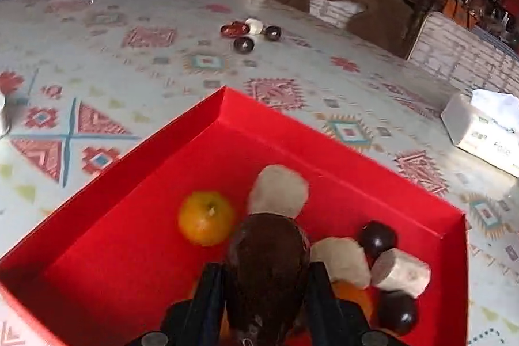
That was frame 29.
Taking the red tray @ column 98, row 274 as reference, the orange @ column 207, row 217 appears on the right side in the photo.
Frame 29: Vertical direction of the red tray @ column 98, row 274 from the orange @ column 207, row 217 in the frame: down
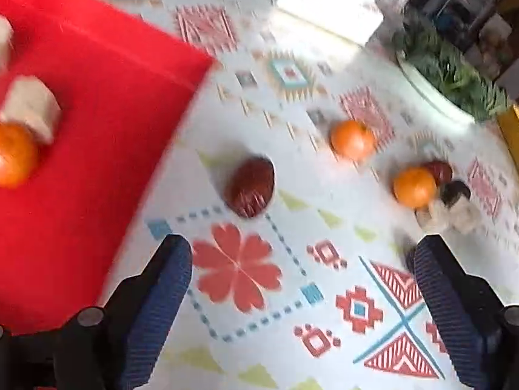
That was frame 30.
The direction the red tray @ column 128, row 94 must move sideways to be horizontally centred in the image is right.
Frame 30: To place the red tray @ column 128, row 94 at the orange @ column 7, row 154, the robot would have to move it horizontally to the left in the image.
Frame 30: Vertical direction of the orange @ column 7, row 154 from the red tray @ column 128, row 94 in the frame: down
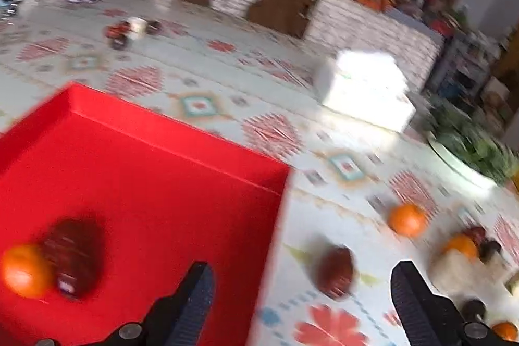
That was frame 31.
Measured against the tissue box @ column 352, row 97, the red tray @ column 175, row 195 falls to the left in the image.
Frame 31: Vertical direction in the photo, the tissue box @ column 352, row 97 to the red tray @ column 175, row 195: down.
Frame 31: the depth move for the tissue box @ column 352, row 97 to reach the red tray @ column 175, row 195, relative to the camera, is closer
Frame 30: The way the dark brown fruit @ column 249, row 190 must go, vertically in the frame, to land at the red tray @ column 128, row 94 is up.
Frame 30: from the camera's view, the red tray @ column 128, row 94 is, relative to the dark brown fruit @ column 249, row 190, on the left.
